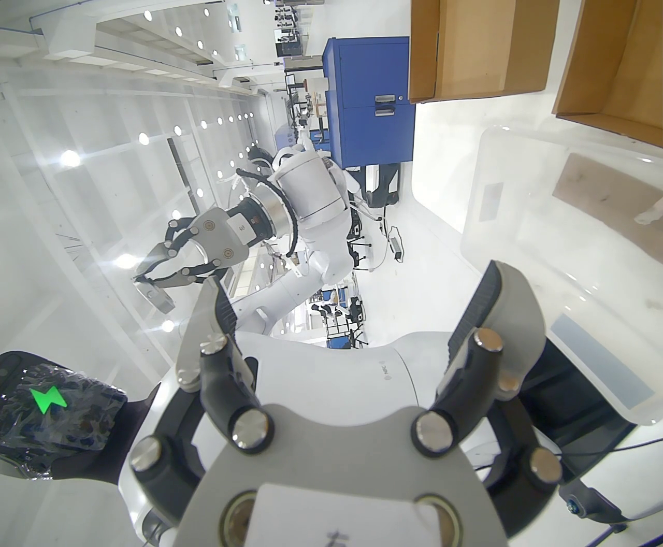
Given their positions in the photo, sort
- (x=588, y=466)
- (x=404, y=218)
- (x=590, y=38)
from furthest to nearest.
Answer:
(x=404, y=218)
(x=588, y=466)
(x=590, y=38)

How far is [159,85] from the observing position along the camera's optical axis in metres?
4.198

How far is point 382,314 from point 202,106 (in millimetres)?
5785

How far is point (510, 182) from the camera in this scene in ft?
1.226

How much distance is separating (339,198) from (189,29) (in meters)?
6.512

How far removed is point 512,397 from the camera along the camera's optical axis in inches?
3.03

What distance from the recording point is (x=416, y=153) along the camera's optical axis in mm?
701

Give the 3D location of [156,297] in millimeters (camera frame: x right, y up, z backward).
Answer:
(-201, -41, -265)

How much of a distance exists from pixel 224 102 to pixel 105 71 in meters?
2.849

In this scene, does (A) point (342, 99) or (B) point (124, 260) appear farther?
(B) point (124, 260)

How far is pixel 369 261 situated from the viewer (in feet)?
11.445

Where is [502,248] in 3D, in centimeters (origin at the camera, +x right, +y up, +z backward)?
(28.7, 2.1, -43.2)

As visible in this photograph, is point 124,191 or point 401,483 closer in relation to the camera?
point 401,483

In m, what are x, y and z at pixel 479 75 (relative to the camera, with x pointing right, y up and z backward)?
(0.249, 0.328, -0.429)

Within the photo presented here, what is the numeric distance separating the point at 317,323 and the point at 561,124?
4.585m

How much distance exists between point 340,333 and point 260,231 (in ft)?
13.047

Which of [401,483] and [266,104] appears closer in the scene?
[401,483]

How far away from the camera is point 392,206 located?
8.550ft

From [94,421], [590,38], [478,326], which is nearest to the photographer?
[478,326]

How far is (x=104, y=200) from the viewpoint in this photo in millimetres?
3178

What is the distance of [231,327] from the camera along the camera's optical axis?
0.316ft

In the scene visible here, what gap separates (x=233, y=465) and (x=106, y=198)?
4.586 meters

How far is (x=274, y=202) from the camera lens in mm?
330
